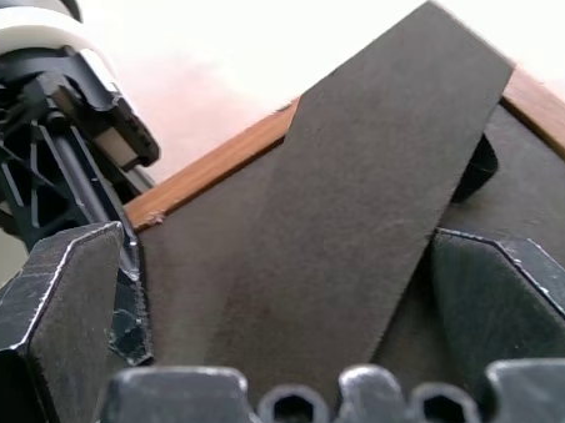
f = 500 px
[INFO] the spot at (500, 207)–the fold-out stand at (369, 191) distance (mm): 36
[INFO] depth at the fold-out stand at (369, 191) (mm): 109
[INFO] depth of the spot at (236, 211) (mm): 123
